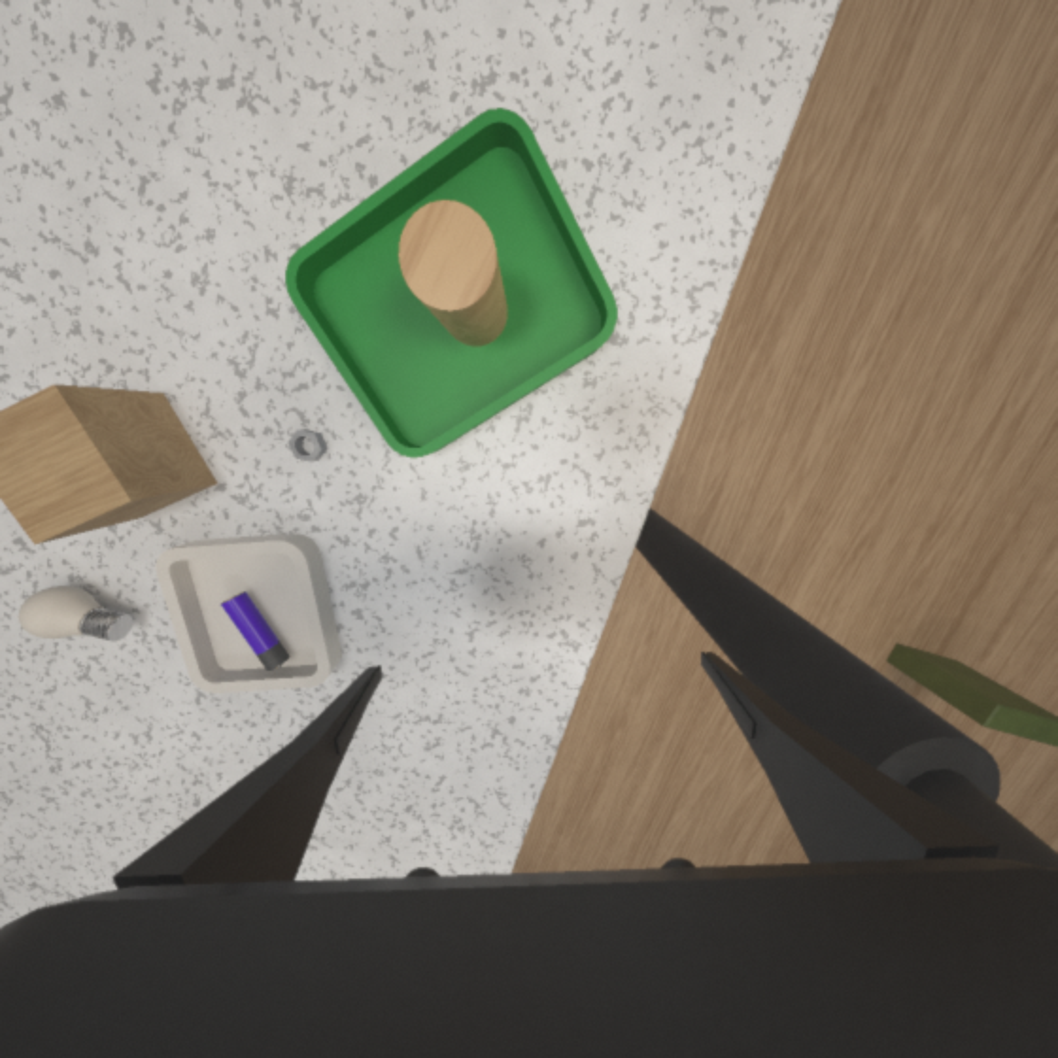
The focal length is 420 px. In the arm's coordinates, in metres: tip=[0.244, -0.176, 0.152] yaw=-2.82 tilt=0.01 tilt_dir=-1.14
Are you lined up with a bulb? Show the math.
Bulb: pixel (70, 614)
Going straight down, the gripper lands at: (535, 555)
Offset right in the image ~ -0.270 m
Offset up in the image ~ -0.016 m
Image right, in the arm's axes = (cos(yaw), sin(yaw)) = (cos(-2.82), sin(-2.82)) = (-0.949, -0.316)
Image up, in the arm's axes = (-sin(yaw), cos(yaw)) = (0.316, -0.949)
Move = offset right * image right + offset up * image up = -0.270 * (-0.949, -0.316) + (-0.016) * (0.316, -0.949) = (0.251, 0.101) m
Goal = tip + move = (0.244, -0.176) + (0.251, 0.101) = (0.495, -0.075) m
Distance to move = sqrt(0.251**2 + 0.101**2) = 0.271 m
Lined up (within 0.02 m)? 0.271 >= 0.02, so no
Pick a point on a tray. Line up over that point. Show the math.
Tray: pixel (403, 337)
Going straight down, the gripper lands at: (535, 555)
Offset right in the image ~ -0.065 m
Offset up in the image ~ 0.127 m
Image right, in the arm's axes = (cos(yaw), sin(yaw)) = (cos(-2.82), sin(-2.82)) = (-0.949, -0.316)
Image up, in the arm's axes = (-sin(yaw), cos(yaw)) = (0.316, -0.949)
Move = offset right * image right + offset up * image up = -0.065 * (-0.949, -0.316) + 0.127 * (0.316, -0.949) = (0.102, -0.100) m
Goal = tip + move = (0.244, -0.176) + (0.102, -0.100) = (0.346, -0.276) m
Distance to move = sqrt(0.102**2 + (-0.100)**2) = 0.143 m
Lined up before the move (within 0.02 m)? 0.143 >= 0.02, so no
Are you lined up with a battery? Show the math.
Battery: pixel (255, 631)
Going straight down, the gripper lands at: (535, 555)
Offset right in the image ~ -0.171 m
Offset up in the image ~ -0.035 m
Image right, in the arm's axes = (cos(yaw), sin(yaw)) = (cos(-2.82), sin(-2.82)) = (-0.949, -0.316)
Image up, in the arm's axes = (-sin(yaw), cos(yaw)) = (0.316, -0.949)
Move = offset right * image right + offset up * image up = -0.171 * (-0.949, -0.316) + (-0.035) * (0.316, -0.949) = (0.151, 0.087) m
Goal = tip + move = (0.244, -0.176) + (0.151, 0.087) = (0.395, -0.089) m
Distance to move = sqrt(0.151**2 + 0.087**2) = 0.174 m
Lined up (within 0.02 m)? 0.174 >= 0.02, so no
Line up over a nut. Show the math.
Nut: pixel (301, 450)
Going straight down, the gripper lands at: (535, 555)
Offset right in the image ~ -0.130 m
Offset up in the image ~ 0.071 m
Image right, in the arm's axes = (cos(yaw), sin(yaw)) = (cos(-2.82), sin(-2.82)) = (-0.949, -0.316)
Image up, in the arm's axes = (-sin(yaw), cos(yaw)) = (0.316, -0.949)
Move = offset right * image right + offset up * image up = -0.130 * (-0.949, -0.316) + 0.071 * (0.316, -0.949) = (0.146, -0.026) m
Goal = tip + move = (0.244, -0.176) + (0.146, -0.026) = (0.390, -0.202) m
Distance to move = sqrt(0.146**2 + (-0.026)**2) = 0.148 m
Lined up before the move (within 0.02 m)? 0.148 >= 0.02, so no
